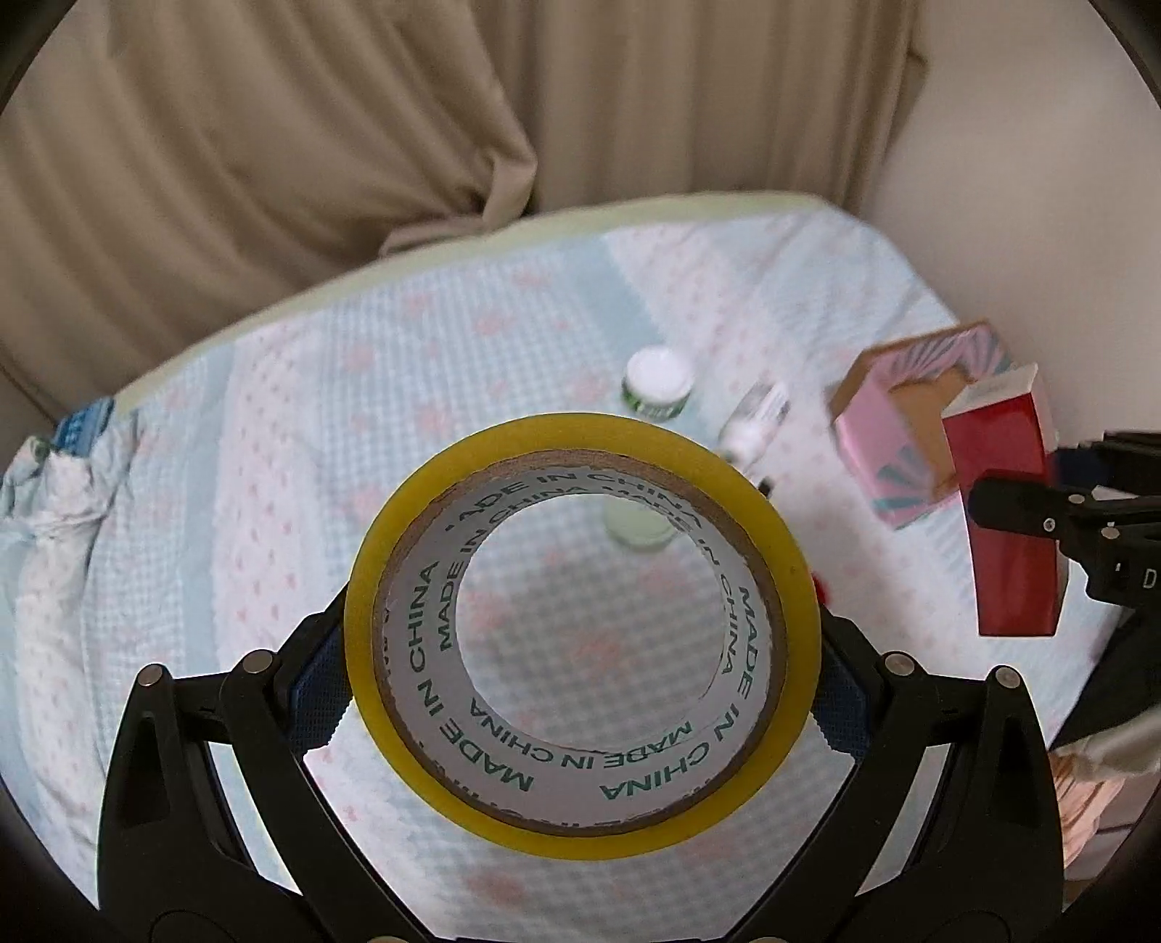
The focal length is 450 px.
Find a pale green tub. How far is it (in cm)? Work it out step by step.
Position in the image: (639, 526)
Endpoints: (603, 510), (667, 544)
Span in the image = sqrt((667 - 603)^2 + (544 - 510)^2) = 72 px
Physical span: about 7.0 cm
Distance = focal length * physical span / span in the image = 450 * 7.0 / 72 = 43.8 cm
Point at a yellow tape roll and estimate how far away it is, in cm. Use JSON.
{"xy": [581, 639], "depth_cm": 36.9}
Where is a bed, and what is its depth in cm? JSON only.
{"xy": [291, 450], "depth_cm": 46.3}
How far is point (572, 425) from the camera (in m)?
0.088
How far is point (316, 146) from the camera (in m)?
0.439
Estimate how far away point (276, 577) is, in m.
0.384
